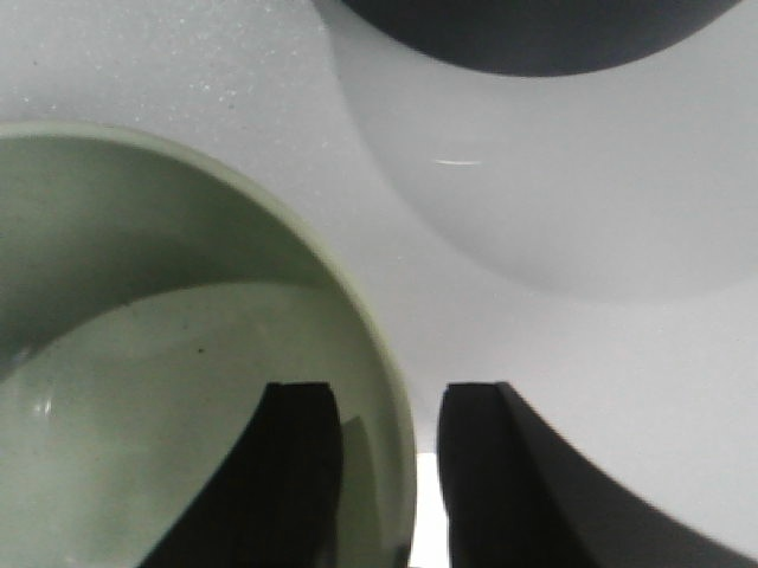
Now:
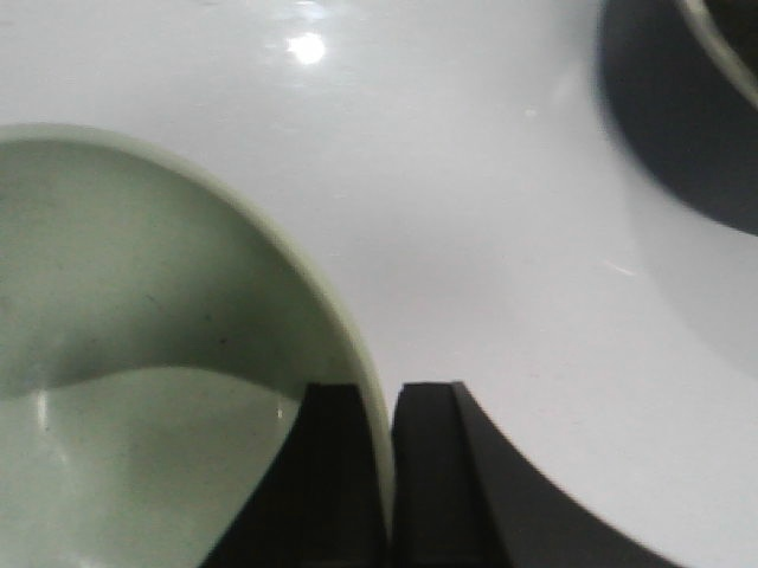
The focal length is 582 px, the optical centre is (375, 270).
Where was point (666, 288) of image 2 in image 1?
[377, 182]
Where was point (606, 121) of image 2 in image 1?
out of view
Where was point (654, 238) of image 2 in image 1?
[349, 109]
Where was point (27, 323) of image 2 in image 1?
out of view
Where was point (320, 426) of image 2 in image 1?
on the gripper
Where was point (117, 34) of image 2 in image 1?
out of view
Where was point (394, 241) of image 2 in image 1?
out of view
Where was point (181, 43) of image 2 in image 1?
out of view
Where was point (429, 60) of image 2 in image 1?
out of view
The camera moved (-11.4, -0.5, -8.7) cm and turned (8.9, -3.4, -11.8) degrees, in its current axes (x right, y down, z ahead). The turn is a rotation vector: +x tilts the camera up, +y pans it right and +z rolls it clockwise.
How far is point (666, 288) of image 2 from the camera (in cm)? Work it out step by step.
Match in image 1: (377, 182)
Lens distortion: small
Without the rotation = (377, 182) rotated by (-8.9, 3.4, 11.8) degrees = (420, 278)
Disparity in x = 420 - 666 = -246 px
Pixels from centre = 420 - 375 = 45 px
Depth = (focal length * move right - pixels from centre * move ahead) / disparity = (582 * (-11.4) - 45 * (-8.7)) / (-246) = (-6634.8 - (-391.5)) / (-246) = -6243.3 / (-246) = 25.4 cm
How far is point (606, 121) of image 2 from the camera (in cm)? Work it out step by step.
Match in image 1: out of view, so can't triangulate
Estimated depth: about 26.8 cm
